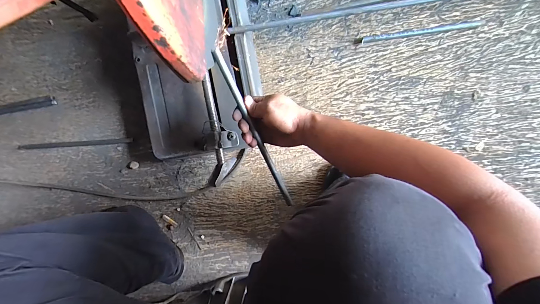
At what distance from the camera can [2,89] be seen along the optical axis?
2.004 feet

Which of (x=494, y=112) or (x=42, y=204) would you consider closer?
(x=494, y=112)

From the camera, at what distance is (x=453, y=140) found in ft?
1.76

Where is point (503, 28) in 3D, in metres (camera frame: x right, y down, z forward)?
(0.502, -0.266, 0.517)

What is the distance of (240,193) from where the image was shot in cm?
59.0

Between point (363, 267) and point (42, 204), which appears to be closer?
point (363, 267)

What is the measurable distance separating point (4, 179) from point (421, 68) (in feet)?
3.49

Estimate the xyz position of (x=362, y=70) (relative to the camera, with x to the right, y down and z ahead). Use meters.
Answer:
(0.210, -0.185, 0.549)

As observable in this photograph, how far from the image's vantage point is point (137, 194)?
61.2cm

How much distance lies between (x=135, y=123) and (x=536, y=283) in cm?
69.0

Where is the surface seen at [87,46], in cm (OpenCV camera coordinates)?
(-44.9, -26.0, 59.2)

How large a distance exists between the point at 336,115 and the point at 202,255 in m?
0.47

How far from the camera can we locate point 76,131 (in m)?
0.61

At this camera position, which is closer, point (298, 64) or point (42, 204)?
point (298, 64)

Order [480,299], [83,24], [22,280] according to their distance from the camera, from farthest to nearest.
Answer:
1. [83,24]
2. [22,280]
3. [480,299]

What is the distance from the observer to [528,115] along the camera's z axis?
20.62 inches

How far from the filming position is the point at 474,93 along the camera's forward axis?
0.53 meters

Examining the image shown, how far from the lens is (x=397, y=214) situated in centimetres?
15.3

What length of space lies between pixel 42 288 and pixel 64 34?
61.5 centimetres

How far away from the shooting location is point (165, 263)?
1.660ft

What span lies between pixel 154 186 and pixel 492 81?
2.681 ft

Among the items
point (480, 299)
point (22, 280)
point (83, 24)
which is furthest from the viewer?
point (83, 24)

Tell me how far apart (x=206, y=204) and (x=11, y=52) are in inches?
24.48
